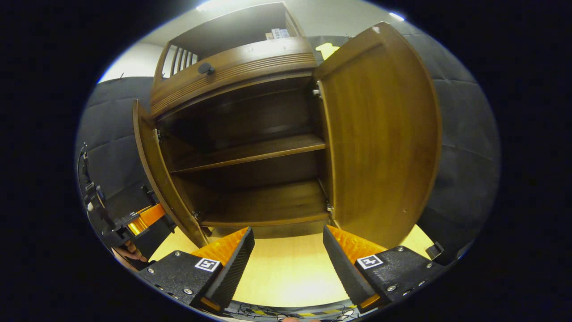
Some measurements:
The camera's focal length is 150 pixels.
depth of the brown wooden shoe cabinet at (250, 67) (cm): 27
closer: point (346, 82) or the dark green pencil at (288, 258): dark green pencil not visible
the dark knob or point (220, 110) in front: dark knob
